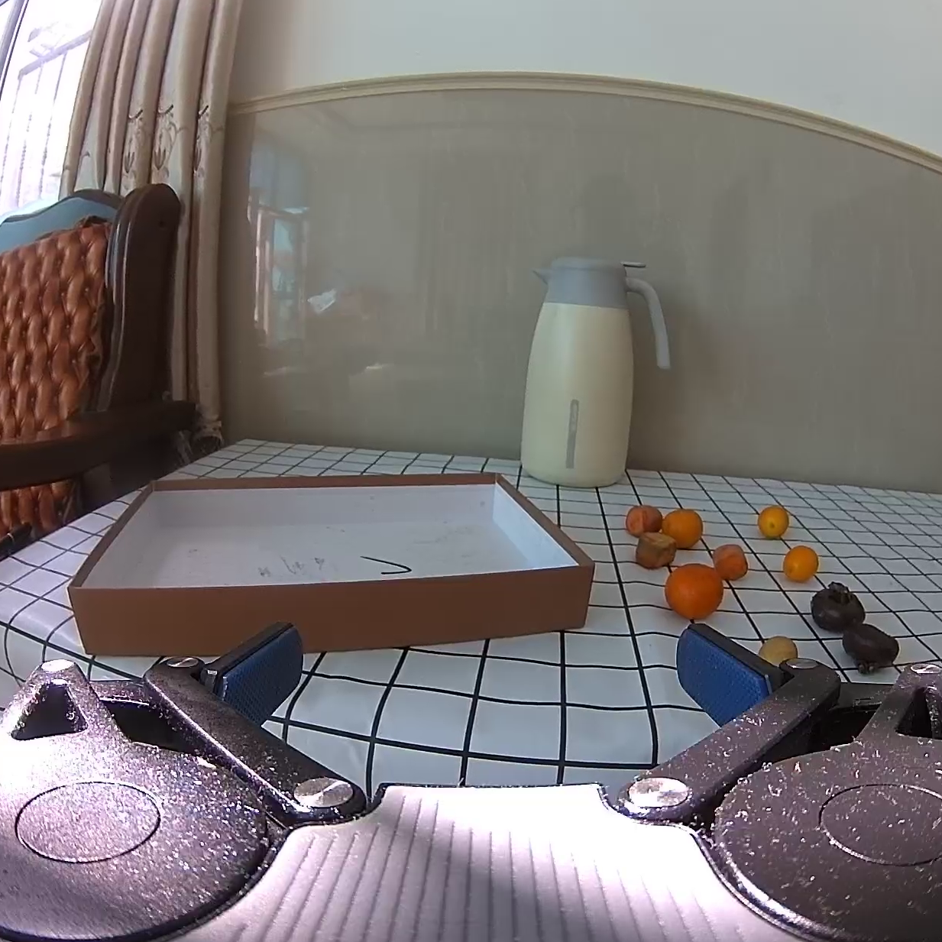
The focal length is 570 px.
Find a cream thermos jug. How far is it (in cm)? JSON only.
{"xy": [578, 374], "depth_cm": 64.0}
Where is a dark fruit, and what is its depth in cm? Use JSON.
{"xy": [837, 609], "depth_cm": 35.4}
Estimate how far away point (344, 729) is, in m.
0.264
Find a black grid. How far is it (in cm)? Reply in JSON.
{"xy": [583, 705], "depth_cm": 29.0}
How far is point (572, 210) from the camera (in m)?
0.717
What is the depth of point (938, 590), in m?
0.414
